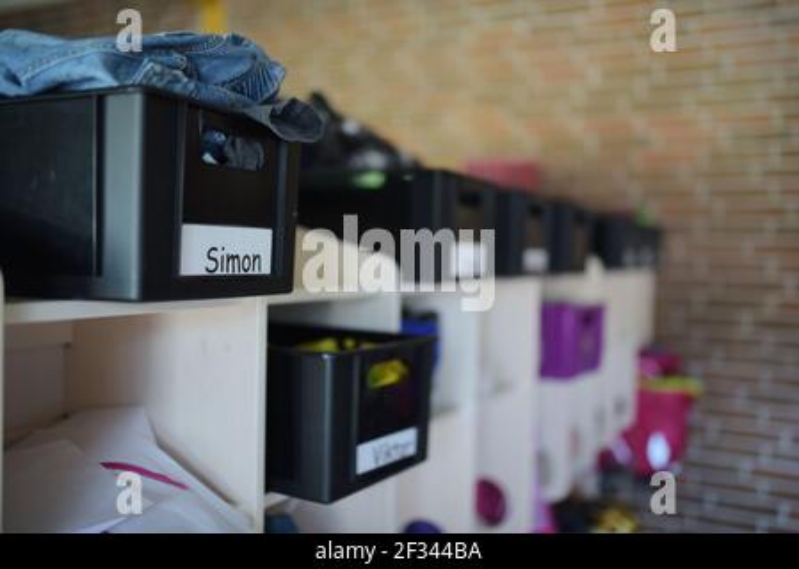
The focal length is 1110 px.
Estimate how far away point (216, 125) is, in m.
1.491
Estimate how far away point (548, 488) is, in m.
2.719
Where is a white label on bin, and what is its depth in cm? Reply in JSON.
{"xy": [225, 251], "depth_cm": 151.4}
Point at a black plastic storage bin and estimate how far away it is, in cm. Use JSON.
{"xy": [399, 207], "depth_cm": 210.2}
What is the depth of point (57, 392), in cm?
183.6
